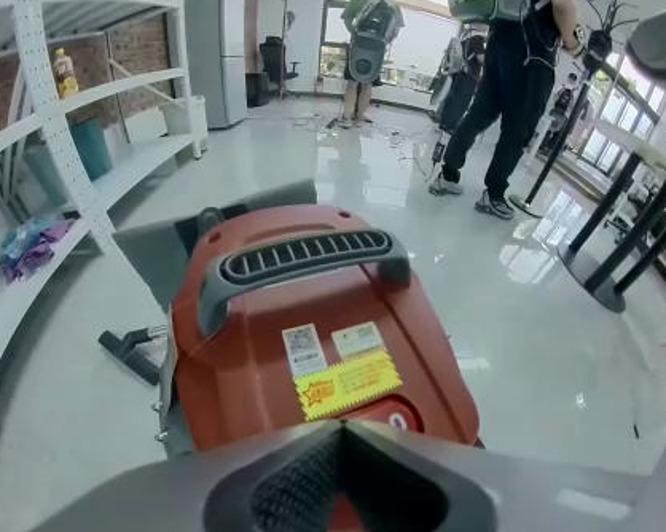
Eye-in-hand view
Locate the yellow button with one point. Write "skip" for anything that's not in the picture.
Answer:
skip
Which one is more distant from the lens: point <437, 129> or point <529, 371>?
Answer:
point <437, 129>
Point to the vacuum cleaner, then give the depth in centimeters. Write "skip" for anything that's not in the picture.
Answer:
<311, 319>, 14.0 centimetres
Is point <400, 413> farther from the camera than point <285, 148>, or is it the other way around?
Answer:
point <285, 148>
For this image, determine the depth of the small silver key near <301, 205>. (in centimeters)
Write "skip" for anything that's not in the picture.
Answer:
skip
